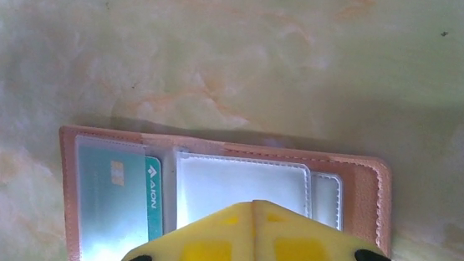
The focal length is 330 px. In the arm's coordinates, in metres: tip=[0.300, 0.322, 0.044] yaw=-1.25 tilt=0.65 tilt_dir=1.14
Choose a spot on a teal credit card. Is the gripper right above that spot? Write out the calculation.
Teal credit card: at (120, 185)
Spot straight below the gripper: (289, 189)
Offset right in the image ≈ -0.079 m
Offset up in the image ≈ -0.006 m
Image right, in the arm's axes = (cos(yaw), sin(yaw)) = (cos(-1.25), sin(-1.25)) = (0.315, -0.949)
Image up, in the arm's axes = (-sin(yaw), cos(yaw)) = (0.949, 0.315)
Move = offset right × image right + offset up × image up = -0.079 × (0.315, -0.949) + (-0.006) × (0.949, 0.315) = (-0.031, 0.073) m
New position = tip + move = (0.300, 0.322) + (-0.031, 0.073) = (0.269, 0.395) m
Length of the move = √((-0.031)² + 0.073²) = 0.079 m
Lined up (within 0.02 m)? 0.079 ≥ 0.02, so no
